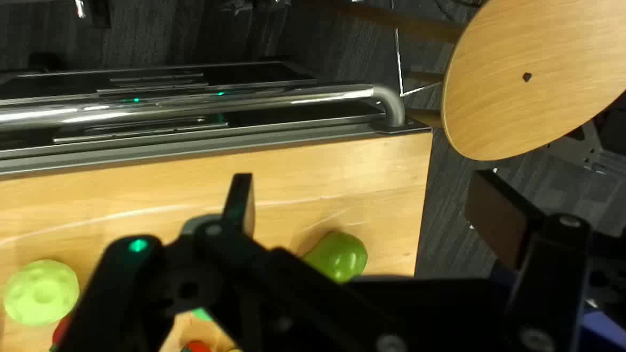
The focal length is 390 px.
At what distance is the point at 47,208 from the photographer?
39.7 cm

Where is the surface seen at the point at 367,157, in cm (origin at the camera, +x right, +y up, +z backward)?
(6.7, 2.3, -48.7)

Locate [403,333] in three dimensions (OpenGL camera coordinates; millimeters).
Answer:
(16, -28, -70)

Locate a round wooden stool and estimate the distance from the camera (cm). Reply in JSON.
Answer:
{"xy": [542, 73], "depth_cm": 67.0}

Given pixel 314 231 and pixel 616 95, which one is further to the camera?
pixel 616 95

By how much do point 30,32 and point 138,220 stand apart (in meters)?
0.909

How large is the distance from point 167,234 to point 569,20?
692mm

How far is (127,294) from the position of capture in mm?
85

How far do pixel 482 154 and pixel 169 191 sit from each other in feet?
1.752

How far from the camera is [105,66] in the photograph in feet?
3.571

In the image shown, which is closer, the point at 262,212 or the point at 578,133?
the point at 262,212

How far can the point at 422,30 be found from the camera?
75.7 cm

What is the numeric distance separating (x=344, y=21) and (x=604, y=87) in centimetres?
75.2

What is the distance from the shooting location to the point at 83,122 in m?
0.405

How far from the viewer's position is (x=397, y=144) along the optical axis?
494mm

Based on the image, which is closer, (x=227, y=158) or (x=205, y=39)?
(x=227, y=158)

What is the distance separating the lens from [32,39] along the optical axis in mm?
1020

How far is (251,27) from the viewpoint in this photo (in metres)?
1.164

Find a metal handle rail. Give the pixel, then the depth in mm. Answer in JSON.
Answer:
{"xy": [176, 108], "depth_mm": 426}
